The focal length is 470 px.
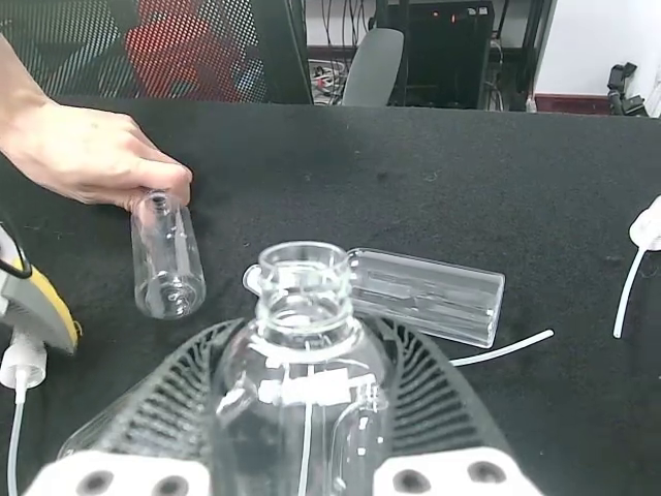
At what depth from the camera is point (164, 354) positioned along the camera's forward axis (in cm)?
26.8

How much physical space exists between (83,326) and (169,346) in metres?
0.062

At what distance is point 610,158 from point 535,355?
16.6cm

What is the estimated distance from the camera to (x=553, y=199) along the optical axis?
0.996 feet

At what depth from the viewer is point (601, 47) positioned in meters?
1.431

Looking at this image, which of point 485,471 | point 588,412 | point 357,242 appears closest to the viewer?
point 485,471

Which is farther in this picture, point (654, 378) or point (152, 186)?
point (152, 186)

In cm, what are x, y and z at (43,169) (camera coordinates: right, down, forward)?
(-19.2, -5.1, 32.4)

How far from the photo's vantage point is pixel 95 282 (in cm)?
30.9

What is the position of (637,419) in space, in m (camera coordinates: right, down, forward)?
(0.144, 0.080, 0.215)

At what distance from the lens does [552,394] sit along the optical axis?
227mm

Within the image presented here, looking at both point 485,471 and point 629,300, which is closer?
point 485,471

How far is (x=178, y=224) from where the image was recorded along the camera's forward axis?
1.032 feet

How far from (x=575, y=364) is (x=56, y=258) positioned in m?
0.329

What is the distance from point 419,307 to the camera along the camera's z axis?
0.265 meters

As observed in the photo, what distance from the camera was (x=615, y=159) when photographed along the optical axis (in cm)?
32.0

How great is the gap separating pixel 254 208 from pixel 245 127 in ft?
0.320
